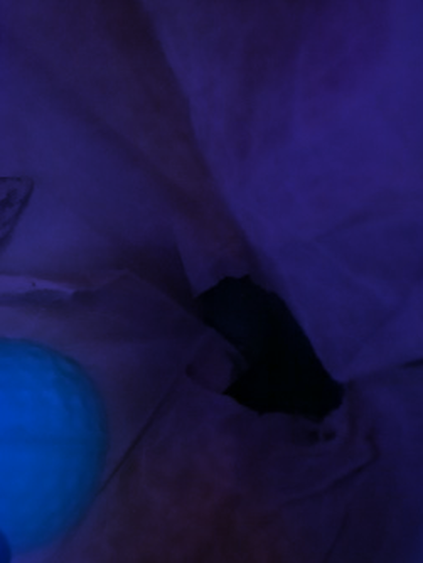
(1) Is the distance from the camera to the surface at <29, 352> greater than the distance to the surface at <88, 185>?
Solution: nope
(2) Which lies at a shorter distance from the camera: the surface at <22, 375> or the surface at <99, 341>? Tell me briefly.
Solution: Should be the surface at <22, 375>.
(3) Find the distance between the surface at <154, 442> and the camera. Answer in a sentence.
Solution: I'd estimate 123 mm.
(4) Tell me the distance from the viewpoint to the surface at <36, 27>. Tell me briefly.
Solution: Roughly 108 mm.
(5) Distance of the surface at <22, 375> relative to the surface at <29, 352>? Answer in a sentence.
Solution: It's about 6 mm.
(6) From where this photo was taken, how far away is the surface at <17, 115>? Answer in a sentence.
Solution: The camera is 115 mm from the surface at <17, 115>.
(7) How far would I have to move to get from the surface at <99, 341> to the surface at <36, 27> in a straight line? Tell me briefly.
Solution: ~67 mm
